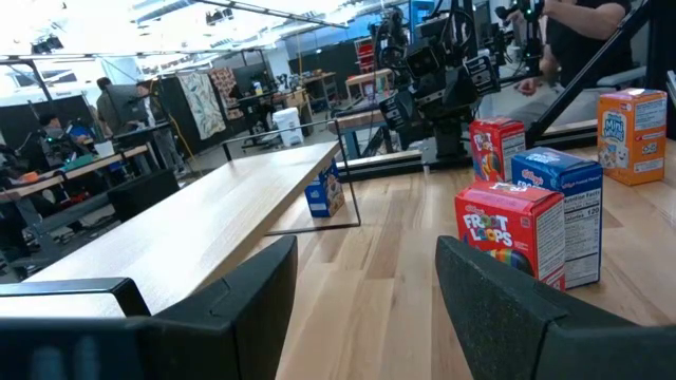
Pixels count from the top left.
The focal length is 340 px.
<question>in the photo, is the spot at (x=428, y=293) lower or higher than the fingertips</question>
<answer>The spot at (x=428, y=293) is lower in the photo.</answer>
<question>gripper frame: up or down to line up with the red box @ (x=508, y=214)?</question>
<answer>Move down.</answer>
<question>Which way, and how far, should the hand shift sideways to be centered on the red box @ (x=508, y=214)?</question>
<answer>Around 118 mm to the right.</answer>
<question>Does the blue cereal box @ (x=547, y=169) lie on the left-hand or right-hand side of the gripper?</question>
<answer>Going by the photo, right.</answer>
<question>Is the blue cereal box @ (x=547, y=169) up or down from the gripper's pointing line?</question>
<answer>Go down.</answer>
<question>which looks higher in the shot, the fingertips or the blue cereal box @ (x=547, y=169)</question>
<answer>In the shot, the blue cereal box @ (x=547, y=169) appears higher than the fingertips.</answer>
